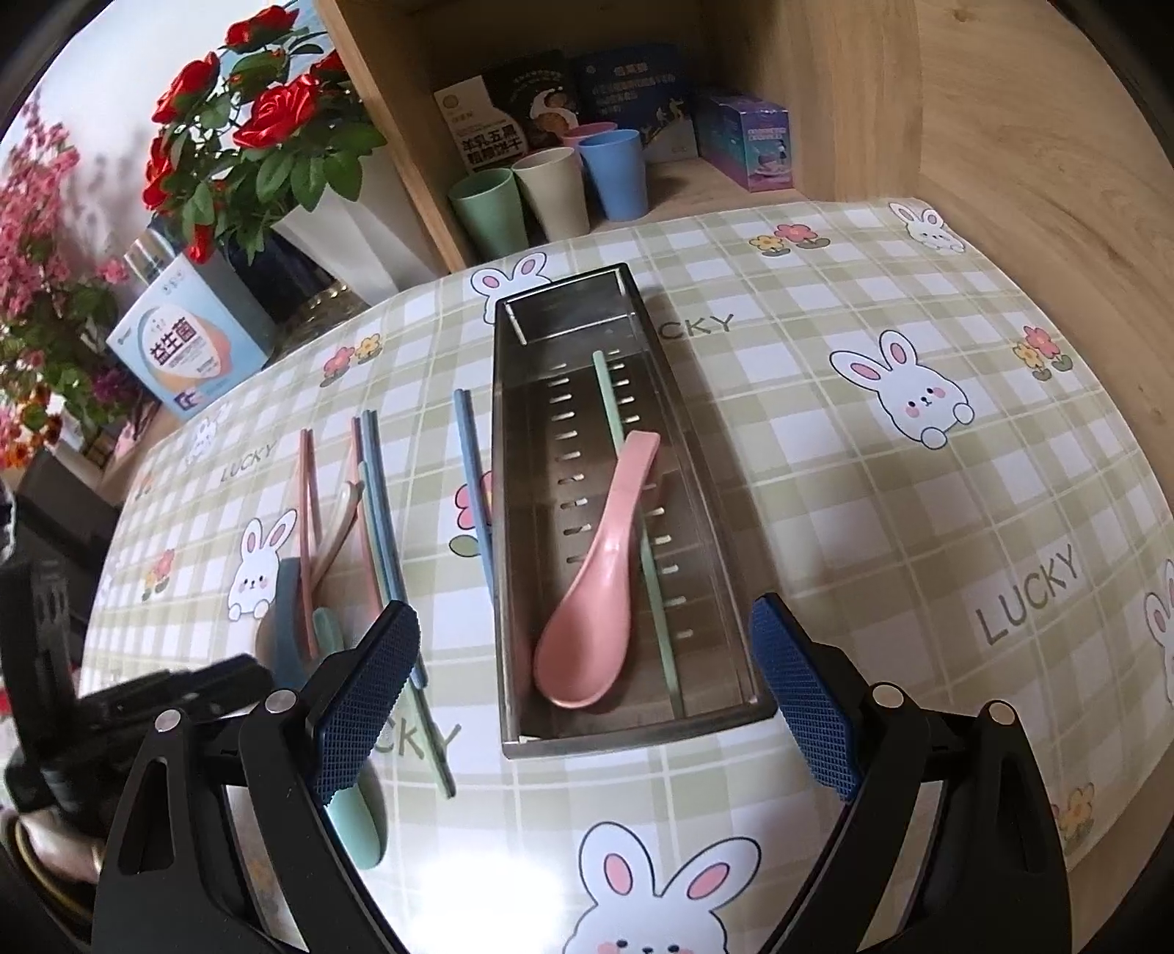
[request] Find the true width of the metal tray @ (x=552, y=445). Round it. Reply in plain English.
[reply] It measures about 0.09 m.
